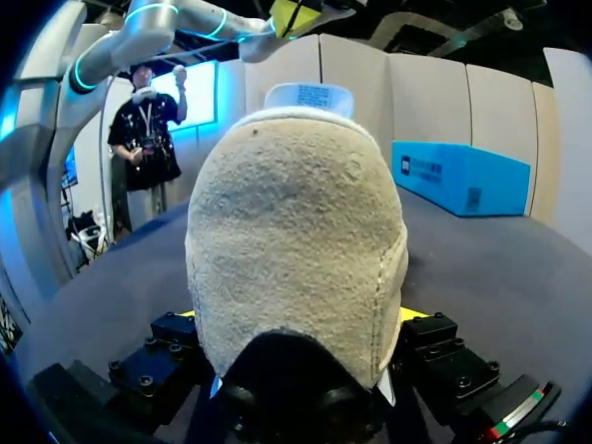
From this vantage point, how far off is the point at (478, 257)?
A. 0.19 meters
B. 0.28 meters
A. 0.19 meters
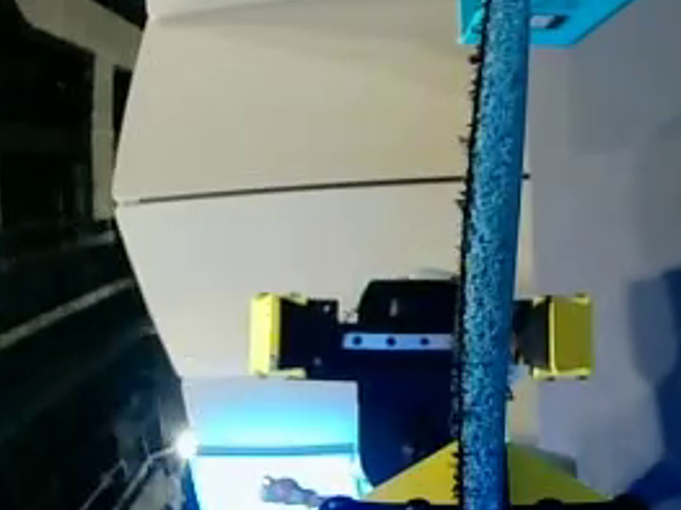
From this vantage point, how far off is the point at (467, 99)?
A. 1.63 meters
B. 2.59 meters
C. 1.03 meters
A. 1.63 meters
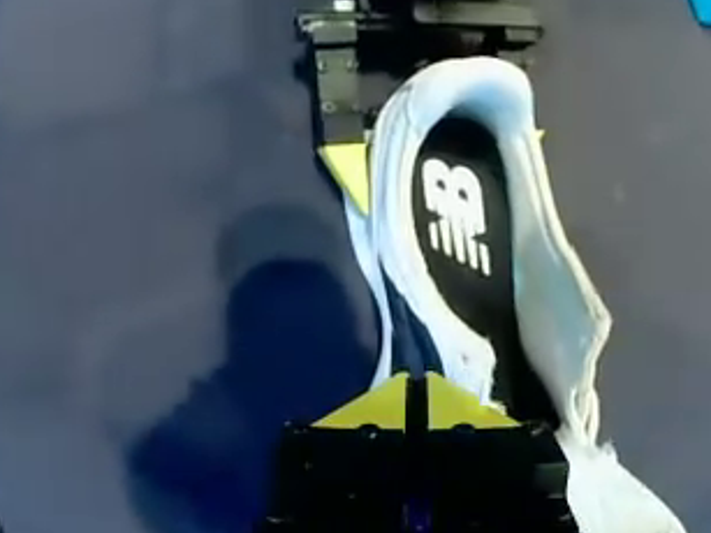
From this vantage point, how far off is the point at (385, 237)?
A. 0.11 meters
B. 0.20 meters
B. 0.20 meters
